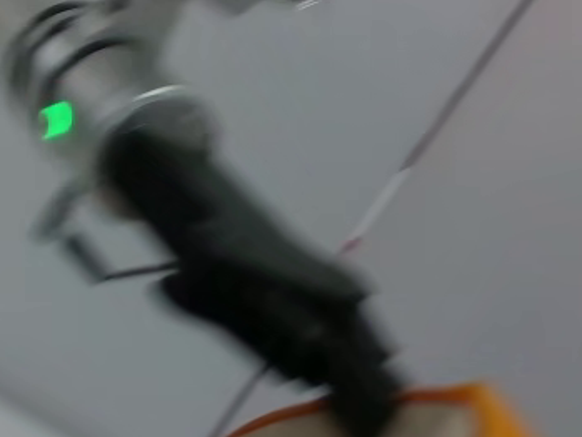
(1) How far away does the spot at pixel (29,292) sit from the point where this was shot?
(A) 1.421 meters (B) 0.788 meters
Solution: (B) 0.788 meters
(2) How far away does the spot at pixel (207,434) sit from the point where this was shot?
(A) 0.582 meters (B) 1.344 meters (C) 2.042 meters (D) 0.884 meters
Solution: (D) 0.884 meters
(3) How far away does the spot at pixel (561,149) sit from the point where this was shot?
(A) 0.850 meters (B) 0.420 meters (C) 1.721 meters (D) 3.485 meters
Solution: (A) 0.850 meters
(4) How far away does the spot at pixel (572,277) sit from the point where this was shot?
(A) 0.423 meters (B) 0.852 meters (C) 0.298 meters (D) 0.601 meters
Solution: (B) 0.852 meters
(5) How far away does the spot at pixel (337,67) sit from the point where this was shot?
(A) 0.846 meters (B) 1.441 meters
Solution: (A) 0.846 meters
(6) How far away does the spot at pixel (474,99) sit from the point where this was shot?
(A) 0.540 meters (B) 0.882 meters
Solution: (B) 0.882 meters
